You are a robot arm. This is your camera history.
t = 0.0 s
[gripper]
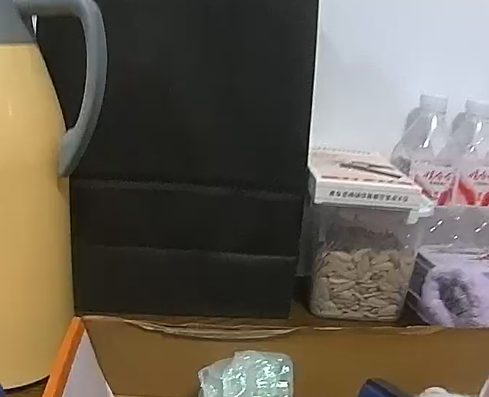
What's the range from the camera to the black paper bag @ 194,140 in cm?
50.3 cm
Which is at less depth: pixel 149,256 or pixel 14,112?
pixel 14,112
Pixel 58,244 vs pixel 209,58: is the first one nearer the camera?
yes
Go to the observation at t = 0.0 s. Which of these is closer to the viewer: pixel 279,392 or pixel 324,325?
pixel 279,392
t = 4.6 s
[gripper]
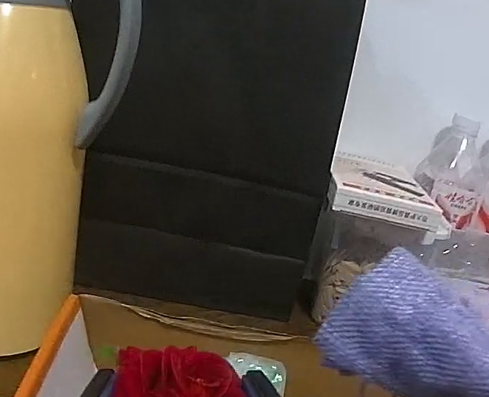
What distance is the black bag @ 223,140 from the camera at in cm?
49.4 cm
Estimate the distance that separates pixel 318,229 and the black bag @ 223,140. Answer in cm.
14.0 cm
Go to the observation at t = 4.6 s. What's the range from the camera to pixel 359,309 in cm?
17.1 cm
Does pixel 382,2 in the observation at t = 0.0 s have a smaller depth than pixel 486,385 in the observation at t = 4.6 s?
no
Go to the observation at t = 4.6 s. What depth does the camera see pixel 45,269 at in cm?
38.2 cm
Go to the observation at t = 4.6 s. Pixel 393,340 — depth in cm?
16.1 cm
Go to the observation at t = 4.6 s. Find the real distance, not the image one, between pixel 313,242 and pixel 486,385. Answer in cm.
41.9 cm
